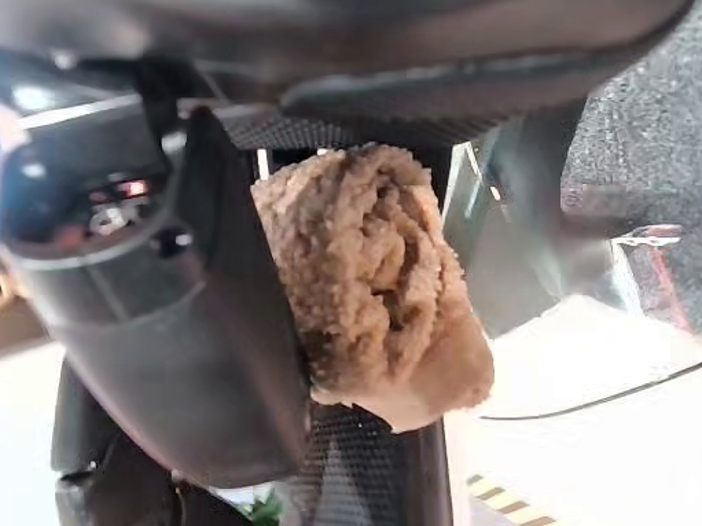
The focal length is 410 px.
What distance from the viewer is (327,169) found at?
81 mm

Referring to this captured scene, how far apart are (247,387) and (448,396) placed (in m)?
0.05

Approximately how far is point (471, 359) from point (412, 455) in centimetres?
6.2

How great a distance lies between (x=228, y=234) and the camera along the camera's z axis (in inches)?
2.36

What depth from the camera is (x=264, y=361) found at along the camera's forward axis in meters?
0.07

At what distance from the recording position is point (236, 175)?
65 mm

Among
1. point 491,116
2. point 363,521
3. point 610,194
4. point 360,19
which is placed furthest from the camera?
point 610,194

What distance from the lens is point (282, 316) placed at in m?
0.08

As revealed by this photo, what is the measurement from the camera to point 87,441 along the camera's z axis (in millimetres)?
136

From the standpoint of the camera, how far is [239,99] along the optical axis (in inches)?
2.28

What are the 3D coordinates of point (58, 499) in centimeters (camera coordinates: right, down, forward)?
(-10.2, 8.3, 13.6)

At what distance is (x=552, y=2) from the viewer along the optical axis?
0.05 meters

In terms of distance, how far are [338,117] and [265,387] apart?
48 millimetres

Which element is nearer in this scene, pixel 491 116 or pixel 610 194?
pixel 491 116

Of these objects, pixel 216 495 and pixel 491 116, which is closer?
pixel 491 116

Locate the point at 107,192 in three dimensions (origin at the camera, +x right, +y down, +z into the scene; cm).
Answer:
(-3.5, -1.0, 5.7)

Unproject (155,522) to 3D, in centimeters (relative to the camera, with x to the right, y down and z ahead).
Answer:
(-7.1, 9.4, 14.4)

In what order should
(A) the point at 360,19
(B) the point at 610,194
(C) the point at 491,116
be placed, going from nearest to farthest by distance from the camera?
(A) the point at 360,19 < (C) the point at 491,116 < (B) the point at 610,194

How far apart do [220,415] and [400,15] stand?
6.5 cm

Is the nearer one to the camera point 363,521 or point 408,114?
point 408,114

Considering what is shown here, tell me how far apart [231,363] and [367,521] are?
0.11 m

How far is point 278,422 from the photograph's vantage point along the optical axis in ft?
0.25
